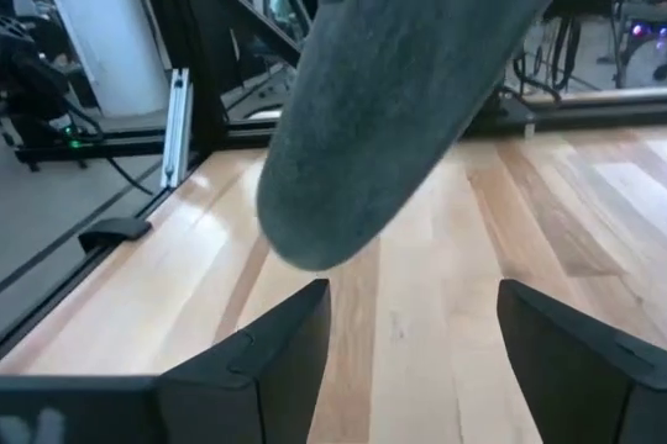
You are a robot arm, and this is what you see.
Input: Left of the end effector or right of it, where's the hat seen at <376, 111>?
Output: left
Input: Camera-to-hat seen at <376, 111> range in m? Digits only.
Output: 0.081
